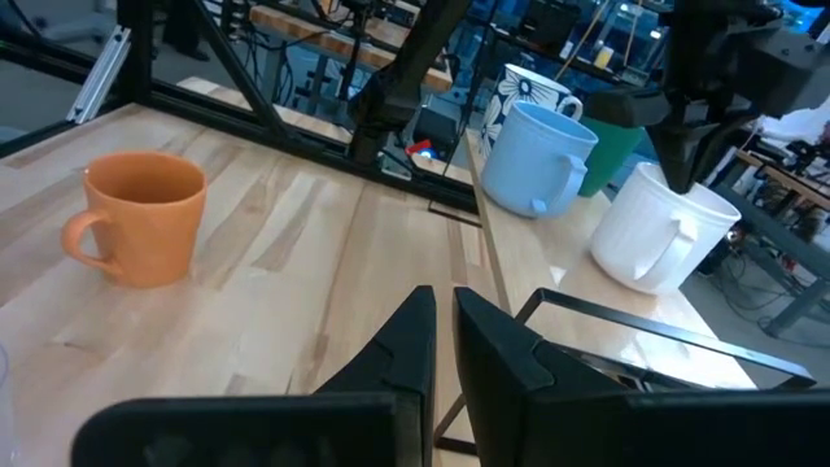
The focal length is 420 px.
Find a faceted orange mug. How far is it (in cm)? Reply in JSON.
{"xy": [145, 187], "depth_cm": 37.6}
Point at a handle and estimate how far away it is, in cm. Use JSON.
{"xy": [650, 276], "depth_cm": 35.2}
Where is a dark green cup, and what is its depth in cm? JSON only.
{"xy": [603, 166], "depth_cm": 50.2}
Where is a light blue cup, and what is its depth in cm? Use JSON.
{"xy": [534, 173], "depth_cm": 37.5}
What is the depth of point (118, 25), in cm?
58.2
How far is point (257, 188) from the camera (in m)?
0.564
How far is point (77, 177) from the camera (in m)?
0.460
